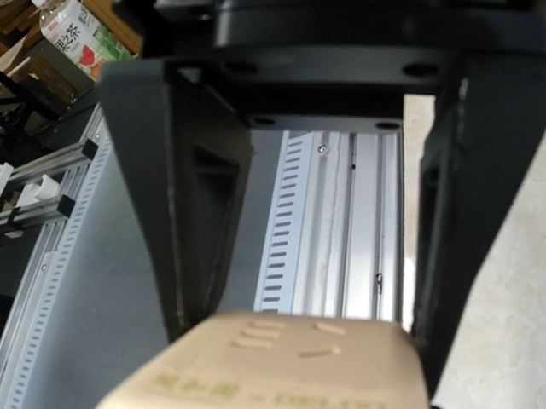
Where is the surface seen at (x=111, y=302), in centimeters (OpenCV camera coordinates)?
(-18.9, 11.7, 49.8)

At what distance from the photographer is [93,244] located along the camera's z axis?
577mm

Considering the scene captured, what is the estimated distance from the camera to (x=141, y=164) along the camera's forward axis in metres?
0.095

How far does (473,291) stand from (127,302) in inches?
14.41

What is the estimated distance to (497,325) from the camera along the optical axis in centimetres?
27.3

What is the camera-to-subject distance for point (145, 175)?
0.096m

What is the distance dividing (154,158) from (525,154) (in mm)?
76

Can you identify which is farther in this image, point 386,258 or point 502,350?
point 386,258

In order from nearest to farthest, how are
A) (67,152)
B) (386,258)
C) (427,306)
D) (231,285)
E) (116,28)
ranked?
(427,306) → (386,258) → (231,285) → (67,152) → (116,28)

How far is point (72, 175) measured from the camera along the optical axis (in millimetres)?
719

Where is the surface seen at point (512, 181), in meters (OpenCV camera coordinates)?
(0.047, -0.004, 0.077)

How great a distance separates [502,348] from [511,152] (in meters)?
0.243

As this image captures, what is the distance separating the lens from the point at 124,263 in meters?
0.519

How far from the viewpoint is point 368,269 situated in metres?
0.348

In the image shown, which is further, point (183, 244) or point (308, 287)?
point (308, 287)

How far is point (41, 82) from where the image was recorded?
3275mm

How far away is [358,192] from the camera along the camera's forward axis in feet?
1.283

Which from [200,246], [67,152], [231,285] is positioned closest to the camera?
[200,246]

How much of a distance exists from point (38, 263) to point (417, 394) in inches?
27.23

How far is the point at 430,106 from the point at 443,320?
35.3 cm

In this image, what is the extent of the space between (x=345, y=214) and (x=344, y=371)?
320mm

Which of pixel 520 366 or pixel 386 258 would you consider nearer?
pixel 520 366

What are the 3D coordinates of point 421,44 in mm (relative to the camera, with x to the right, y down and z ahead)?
(29, -30, 77)
